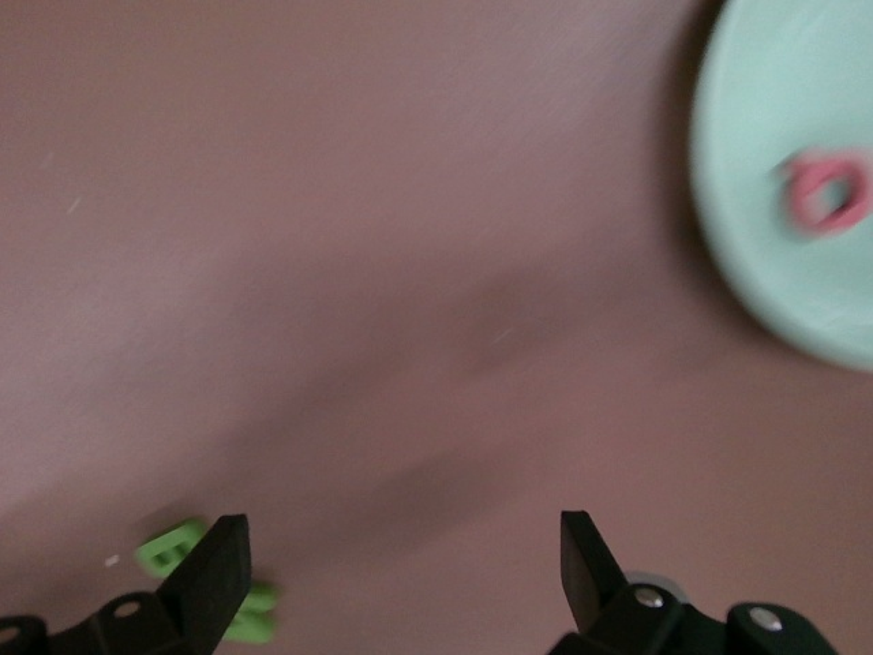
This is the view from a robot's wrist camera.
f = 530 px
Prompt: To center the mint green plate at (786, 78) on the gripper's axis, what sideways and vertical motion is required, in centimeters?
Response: Right 14.8 centimeters and up 15.3 centimeters

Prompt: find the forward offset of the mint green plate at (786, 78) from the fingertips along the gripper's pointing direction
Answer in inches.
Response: 2.3 inches

